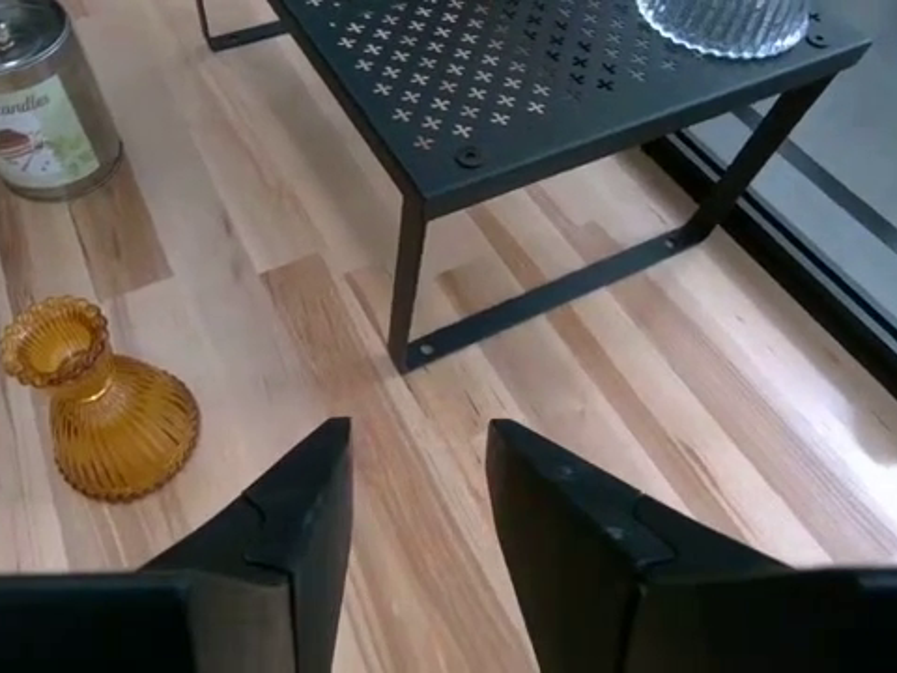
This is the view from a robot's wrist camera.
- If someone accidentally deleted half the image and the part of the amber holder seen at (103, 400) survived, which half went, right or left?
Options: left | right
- right
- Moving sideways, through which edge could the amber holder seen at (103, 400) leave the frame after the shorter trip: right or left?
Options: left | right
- left
